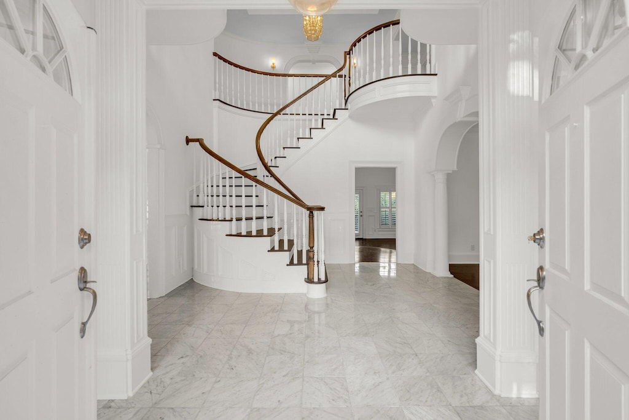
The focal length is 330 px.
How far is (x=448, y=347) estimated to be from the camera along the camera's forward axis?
8.89 feet

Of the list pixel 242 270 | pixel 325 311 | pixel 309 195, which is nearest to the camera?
pixel 325 311

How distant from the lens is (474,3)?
2.14 meters

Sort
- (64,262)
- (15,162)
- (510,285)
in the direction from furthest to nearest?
(510,285)
(64,262)
(15,162)

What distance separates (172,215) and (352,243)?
3.46 metres

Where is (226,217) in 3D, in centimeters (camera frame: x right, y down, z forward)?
(-121, 10, 453)

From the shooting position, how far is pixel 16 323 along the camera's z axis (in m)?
0.90

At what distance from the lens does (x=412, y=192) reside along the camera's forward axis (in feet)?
21.2

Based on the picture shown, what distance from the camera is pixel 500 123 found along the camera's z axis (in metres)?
2.05

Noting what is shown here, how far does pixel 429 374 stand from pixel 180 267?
143 inches

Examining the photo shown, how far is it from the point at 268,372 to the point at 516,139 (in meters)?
2.26

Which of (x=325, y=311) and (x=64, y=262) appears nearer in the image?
(x=64, y=262)

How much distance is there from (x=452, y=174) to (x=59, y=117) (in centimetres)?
654

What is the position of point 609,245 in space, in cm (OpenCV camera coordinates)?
(79, 10, 88)

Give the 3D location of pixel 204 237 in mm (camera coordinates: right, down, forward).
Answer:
(-1554, 392, 4633)

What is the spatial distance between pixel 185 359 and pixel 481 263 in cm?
231

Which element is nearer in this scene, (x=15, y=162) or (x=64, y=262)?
(x=15, y=162)

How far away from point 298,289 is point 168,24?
10.6 ft

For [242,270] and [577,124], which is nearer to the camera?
[577,124]

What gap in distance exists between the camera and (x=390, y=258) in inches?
284

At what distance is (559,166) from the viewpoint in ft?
3.78

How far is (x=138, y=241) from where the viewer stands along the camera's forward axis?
2.16 m

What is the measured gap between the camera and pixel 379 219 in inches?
467
